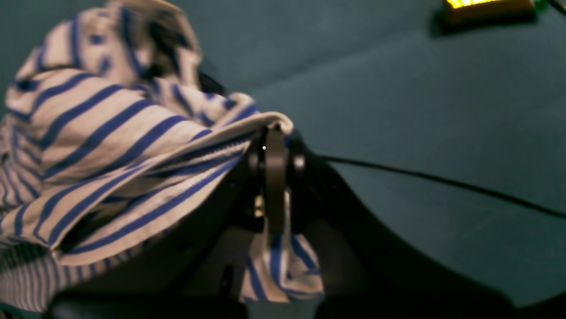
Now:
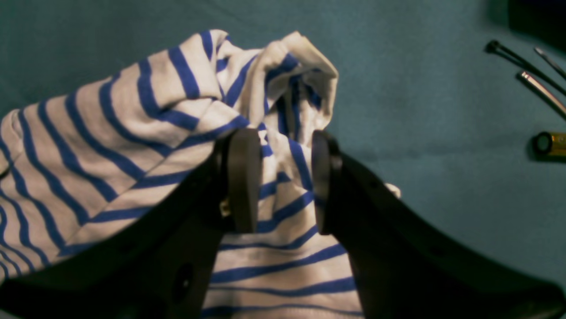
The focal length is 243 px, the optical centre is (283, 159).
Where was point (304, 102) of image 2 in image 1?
[177, 46]
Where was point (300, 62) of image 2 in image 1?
[136, 10]
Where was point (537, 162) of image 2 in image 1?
[447, 40]
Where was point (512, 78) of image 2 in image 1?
out of view
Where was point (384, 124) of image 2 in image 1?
[266, 47]
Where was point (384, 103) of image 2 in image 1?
[262, 26]
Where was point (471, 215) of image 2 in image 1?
[376, 119]
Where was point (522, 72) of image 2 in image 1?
out of view
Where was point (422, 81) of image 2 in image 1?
out of view
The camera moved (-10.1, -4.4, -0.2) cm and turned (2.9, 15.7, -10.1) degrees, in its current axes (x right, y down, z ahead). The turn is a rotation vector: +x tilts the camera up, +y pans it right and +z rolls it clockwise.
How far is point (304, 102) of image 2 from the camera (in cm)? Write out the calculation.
Match in image 1: (177, 46)
Lens distortion: small
With the camera's turn undone = (177, 46) rotated by (-2.9, -15.7, 10.1) degrees = (115, 18)
Shift in x = 115 - 304 = -189 px
Pixels from centre = 115 - 283 = -168 px
Depth = (focal length * move right - pixels from centre * move ahead) / shift = (243 * (-10.1) - (-168) * (-0.2)) / (-189) = (-2454.3 - 33.6) / (-189) = -2487.9 / (-189) = 13.2 cm
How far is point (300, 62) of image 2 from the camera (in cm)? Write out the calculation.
Match in image 1: (136, 10)
Lens distortion: small
With the camera's turn undone = (136, 10) rotated by (-2.9, -15.7, 10.1) degrees = (69, -38)
Shift in x = 69 - 300 = -231 px
Pixels from centre = 69 - 283 = -214 px
Depth = (focal length * move right - pixels from centre * move ahead) / shift = (243 * (-10.1) - (-214) * (-0.2)) / (-231) = (-2454.3 - 42.8) / (-231) = -2497.1 / (-231) = 10.8 cm
